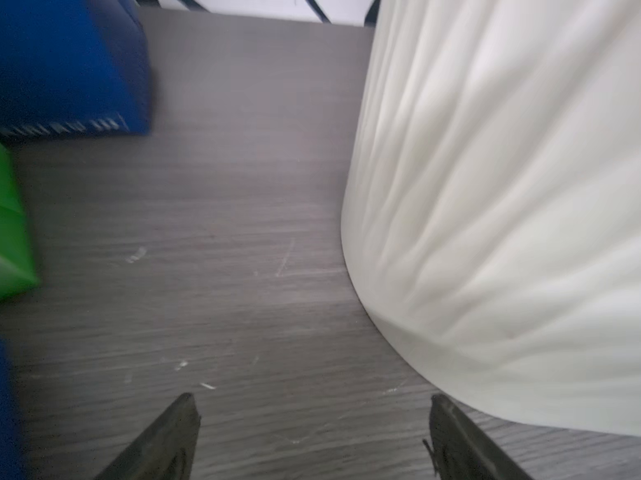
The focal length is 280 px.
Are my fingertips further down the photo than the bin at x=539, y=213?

Yes.

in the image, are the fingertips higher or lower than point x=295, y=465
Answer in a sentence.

In the image, the fingertips appear higher than point x=295, y=465.

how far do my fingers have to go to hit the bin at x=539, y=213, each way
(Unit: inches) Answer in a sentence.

That's 2.1 inches right, 2.5 inches up and 0.1 inches forward.

